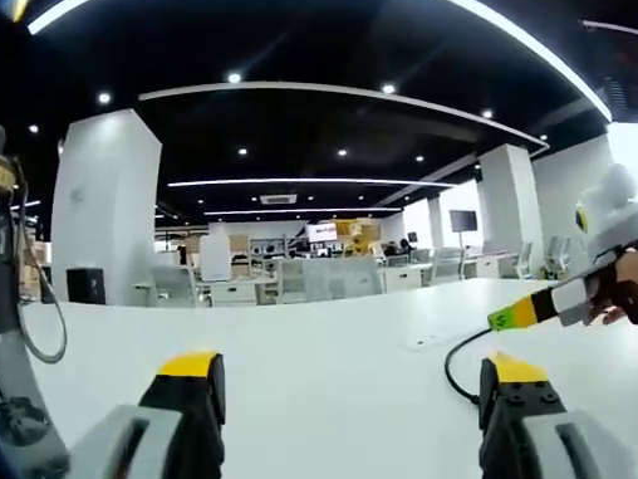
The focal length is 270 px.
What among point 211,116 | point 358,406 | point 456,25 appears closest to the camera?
point 358,406

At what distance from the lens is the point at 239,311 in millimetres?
824

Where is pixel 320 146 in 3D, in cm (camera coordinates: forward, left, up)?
(419.2, -1.3, 152.5)

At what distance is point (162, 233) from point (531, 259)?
723.1cm

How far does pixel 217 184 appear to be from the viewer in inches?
191.58

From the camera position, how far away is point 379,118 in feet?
11.06

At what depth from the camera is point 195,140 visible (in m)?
3.60

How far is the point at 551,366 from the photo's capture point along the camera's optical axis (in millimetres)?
210

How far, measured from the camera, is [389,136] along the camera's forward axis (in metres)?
3.85

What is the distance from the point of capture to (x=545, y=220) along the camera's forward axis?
12.805 ft

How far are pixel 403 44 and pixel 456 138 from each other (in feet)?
7.54

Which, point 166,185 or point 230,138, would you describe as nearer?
point 230,138

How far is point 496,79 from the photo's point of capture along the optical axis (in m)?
2.22

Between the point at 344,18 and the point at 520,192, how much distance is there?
3.55 meters

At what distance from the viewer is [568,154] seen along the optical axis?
10.394 feet

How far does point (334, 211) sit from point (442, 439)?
17.457 ft

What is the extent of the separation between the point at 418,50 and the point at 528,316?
2.83 metres

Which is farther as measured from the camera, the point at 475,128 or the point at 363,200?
the point at 363,200

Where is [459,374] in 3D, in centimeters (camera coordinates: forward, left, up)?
(27.7, -17.6, -17.7)

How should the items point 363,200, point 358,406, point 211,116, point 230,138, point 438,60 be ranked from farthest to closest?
point 363,200
point 230,138
point 211,116
point 438,60
point 358,406

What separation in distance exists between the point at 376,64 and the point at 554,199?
4.38 meters

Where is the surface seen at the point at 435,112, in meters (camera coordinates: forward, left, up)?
(3.084, -1.557, 1.741)

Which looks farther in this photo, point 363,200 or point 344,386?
point 363,200
